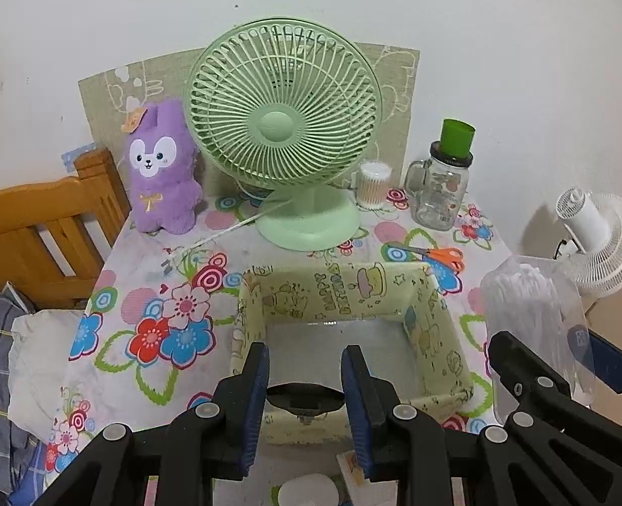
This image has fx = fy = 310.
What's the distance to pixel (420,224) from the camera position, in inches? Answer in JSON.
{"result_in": 20.6}

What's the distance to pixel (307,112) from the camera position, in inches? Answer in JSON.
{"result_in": 11.2}

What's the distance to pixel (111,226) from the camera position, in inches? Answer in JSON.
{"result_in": 21.4}

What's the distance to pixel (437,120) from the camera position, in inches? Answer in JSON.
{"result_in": 20.6}

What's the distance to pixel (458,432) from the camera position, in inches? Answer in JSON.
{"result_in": 2.8}

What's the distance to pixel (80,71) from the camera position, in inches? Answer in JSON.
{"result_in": 14.2}

